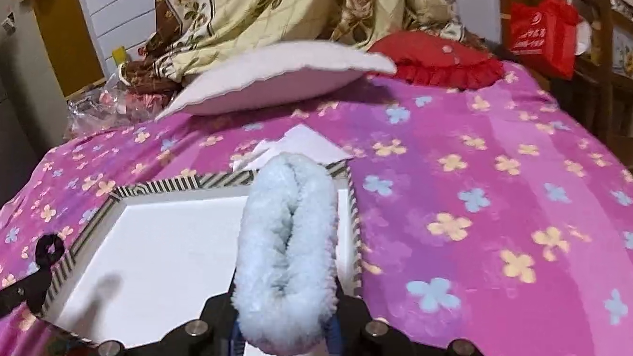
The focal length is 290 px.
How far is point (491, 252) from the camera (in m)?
0.211
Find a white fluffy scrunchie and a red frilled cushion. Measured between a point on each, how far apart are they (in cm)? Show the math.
White fluffy scrunchie: pixel (285, 294), depth ≈ 8.6 cm
Red frilled cushion: pixel (425, 58), depth ≈ 51.5 cm
Difference across the image ≈ 44.9 cm
Depth difference = 51.5 − 8.6 = 42.9 cm
Total distance = √(difference across the image² + depth difference²) = √(44.9² + 42.9²) = 62.1 cm
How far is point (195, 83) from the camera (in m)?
0.503
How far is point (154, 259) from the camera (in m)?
0.297
